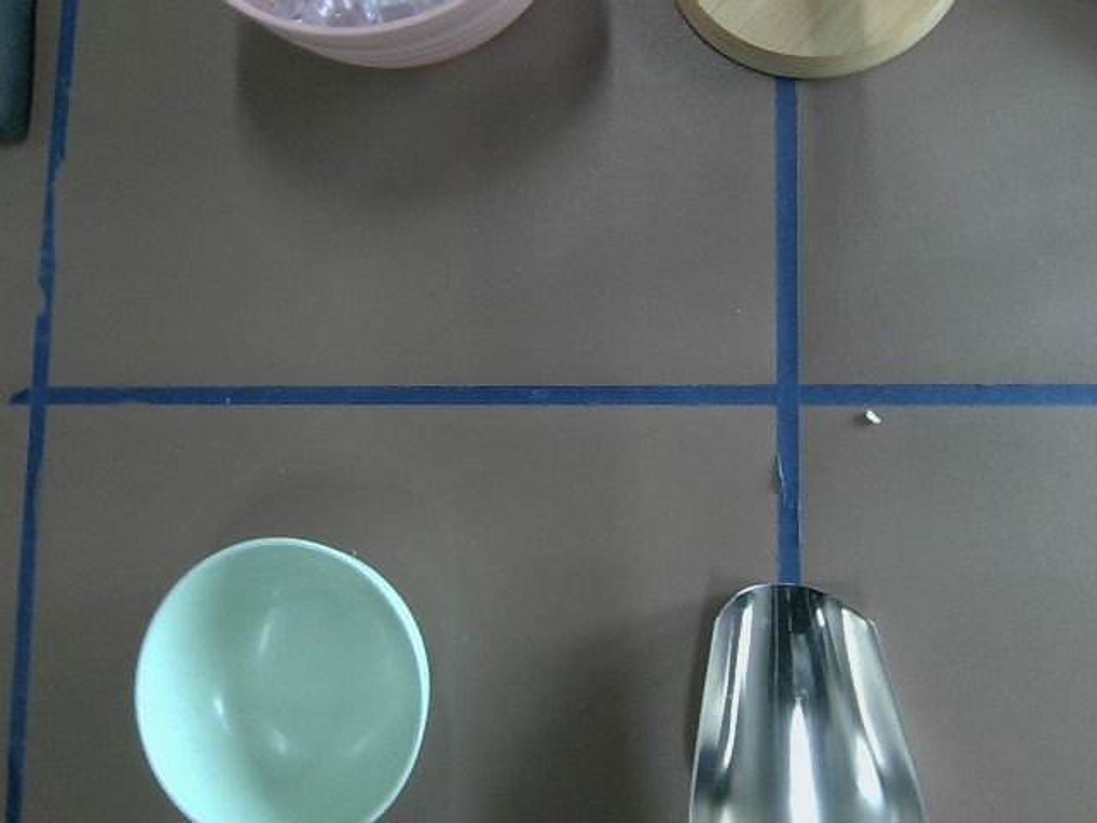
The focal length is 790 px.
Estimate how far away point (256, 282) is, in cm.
42.2
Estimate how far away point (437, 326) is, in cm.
40.6
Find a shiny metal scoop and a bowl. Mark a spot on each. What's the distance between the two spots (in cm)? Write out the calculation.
Shiny metal scoop: pixel (801, 741), depth ~ 34.2 cm
Bowl: pixel (283, 690), depth ~ 39.7 cm
Gap across the image ~ 24.2 cm
Depth gap = 39.7 - 34.2 = 5.5 cm
Total distance = sqrt(gap across the image**2 + depth gap**2) = sqrt(24.2**2 + 5.5**2) = 24.8 cm
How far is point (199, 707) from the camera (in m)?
0.383
